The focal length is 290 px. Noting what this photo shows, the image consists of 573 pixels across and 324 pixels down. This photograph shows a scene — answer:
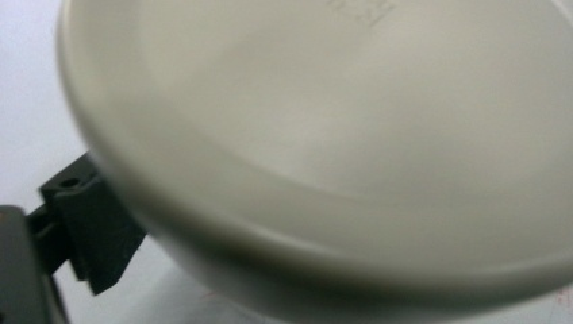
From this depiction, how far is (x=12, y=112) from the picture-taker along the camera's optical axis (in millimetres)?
160

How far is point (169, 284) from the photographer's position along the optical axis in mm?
123

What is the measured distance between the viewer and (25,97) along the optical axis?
0.17 m

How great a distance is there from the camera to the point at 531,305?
4.12 inches

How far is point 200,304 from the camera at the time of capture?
120 mm

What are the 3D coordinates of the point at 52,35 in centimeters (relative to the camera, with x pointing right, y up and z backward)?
(-15.6, 8.4, -19.3)

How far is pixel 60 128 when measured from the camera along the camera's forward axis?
0.516 feet

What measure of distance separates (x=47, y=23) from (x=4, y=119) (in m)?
0.08

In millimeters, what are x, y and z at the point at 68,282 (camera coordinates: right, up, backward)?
(-91, -50, -121)

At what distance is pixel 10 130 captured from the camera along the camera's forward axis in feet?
0.51

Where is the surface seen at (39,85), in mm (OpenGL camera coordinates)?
(-145, 45, -171)

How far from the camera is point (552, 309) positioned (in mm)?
107

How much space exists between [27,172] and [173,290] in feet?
0.32

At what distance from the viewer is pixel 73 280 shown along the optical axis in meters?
0.12
